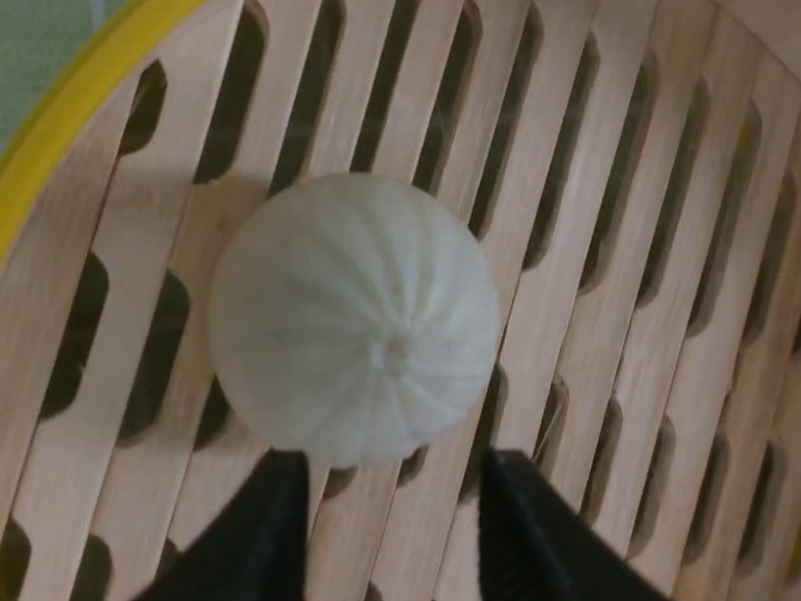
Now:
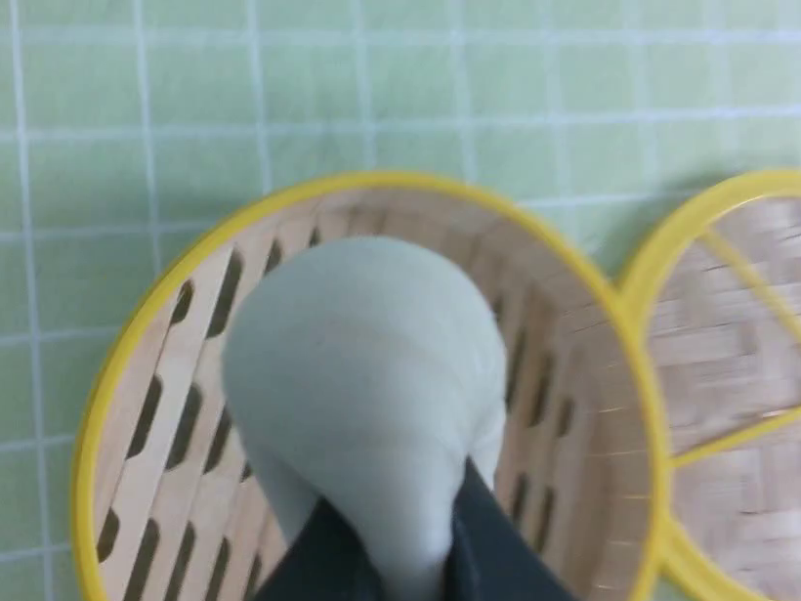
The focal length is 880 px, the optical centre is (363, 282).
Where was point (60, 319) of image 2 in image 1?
out of view
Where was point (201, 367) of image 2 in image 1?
[184, 244]
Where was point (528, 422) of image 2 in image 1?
[788, 354]
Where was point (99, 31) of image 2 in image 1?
out of view
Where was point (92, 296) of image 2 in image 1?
out of view
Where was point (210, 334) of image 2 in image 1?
[202, 177]
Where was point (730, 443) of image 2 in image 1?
out of view
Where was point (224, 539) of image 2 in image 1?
hidden
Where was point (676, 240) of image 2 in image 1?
out of view
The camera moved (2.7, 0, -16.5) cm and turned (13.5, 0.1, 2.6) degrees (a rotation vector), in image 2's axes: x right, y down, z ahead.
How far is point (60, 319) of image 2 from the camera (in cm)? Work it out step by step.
Same point in image 1: out of view, so can't triangulate
Depth ≈ 34.3 cm
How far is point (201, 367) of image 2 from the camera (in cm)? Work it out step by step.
Same point in image 1: (184, 244)
Lens distortion: small
Corrected for the turn = (184, 244) rotated by (-13.5, -0.1, -2.6) degrees = (182, 462)
Parallax in y = 462 - 367 = 95 px
Pixels from centre = 462 - 282 = 180 px
Depth = (focal length · move down - pixels from centre · move ahead) / parallax = (880 · 0 - 180 · (-16.5)) / 95 = (0 - (-2970)) / 95 = 2970 / 95 = 31.3 cm
